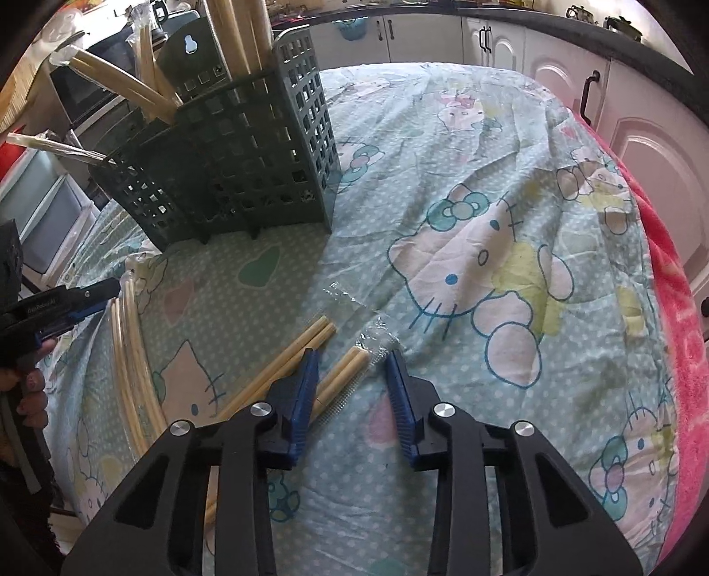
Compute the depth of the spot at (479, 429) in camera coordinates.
Approximately 2.7 inches.
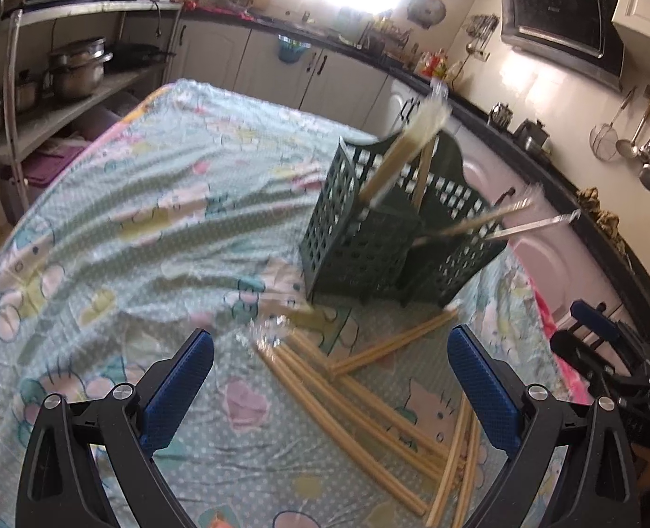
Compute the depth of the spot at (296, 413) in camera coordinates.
Approximately 7.0 inches.
